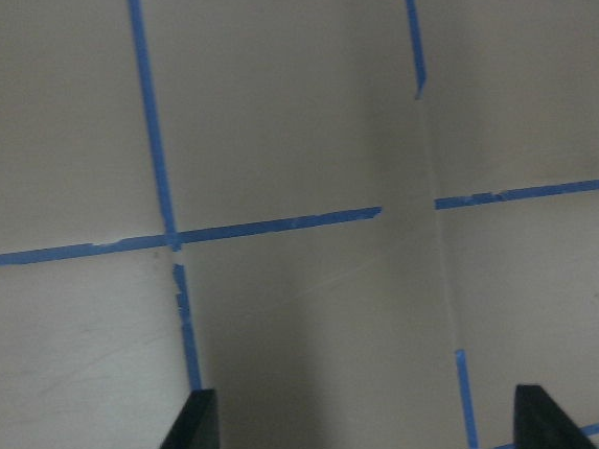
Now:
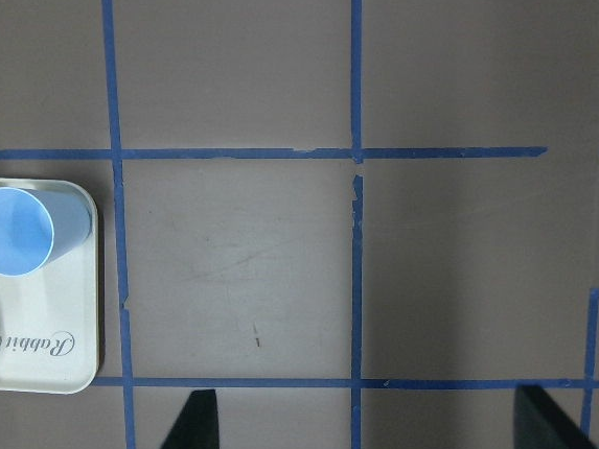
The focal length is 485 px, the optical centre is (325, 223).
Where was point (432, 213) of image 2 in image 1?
[271, 295]
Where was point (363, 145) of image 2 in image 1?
[178, 229]
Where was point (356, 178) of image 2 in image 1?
[177, 267]
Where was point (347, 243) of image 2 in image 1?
[177, 346]
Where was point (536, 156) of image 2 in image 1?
[372, 217]
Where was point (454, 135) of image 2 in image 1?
[281, 206]
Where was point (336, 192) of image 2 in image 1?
[155, 288]
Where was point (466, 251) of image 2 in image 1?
[316, 331]
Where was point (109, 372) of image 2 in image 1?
out of view
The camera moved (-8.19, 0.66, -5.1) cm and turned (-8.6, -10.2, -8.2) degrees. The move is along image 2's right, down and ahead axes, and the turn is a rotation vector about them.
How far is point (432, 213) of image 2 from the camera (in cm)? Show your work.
Same point in image 1: (271, 295)
Lens distortion: small
Without the rotation = (271, 295) rotated by (8.6, 10.2, 8.2) degrees = (353, 219)
Shift in x = 353 - 432 = -79 px
Pixels from centre = 353 - 325 = 28 px
Depth = (focal length * move right - pixels from centre * move ahead) / shift = (485 * (-8.19) - 28 * (-5.1)) / (-79) = (-3972.15 - (-142.8)) / (-79) = -3829.35 / (-79) = 48.5 cm
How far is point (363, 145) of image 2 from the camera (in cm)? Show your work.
Same point in image 1: (178, 229)
Lens distortion: small
Without the rotation = (178, 229) rotated by (8.6, 10.2, 8.2) degrees = (273, 142)
Shift in x = 273 - 363 = -90 px
Pixels from centre = 273 - 325 = -52 px
Depth = (focal length * move right - pixels from centre * move ahead) / shift = (485 * (-8.19) - (-52) * (-5.1)) / (-90) = (-3972.15 - 265.2) / (-90) = -4237.35 / (-90) = 47.1 cm
